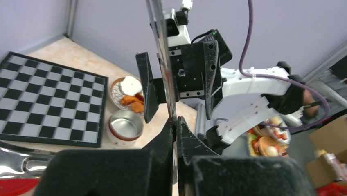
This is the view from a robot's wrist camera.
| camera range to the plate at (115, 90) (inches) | 27.2 |
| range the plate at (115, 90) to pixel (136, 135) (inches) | 8.9 |
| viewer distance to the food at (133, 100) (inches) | 27.3 |
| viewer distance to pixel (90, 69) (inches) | 28.6 |
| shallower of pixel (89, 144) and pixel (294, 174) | pixel (294, 174) |
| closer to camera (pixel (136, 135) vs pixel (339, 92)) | pixel (136, 135) |
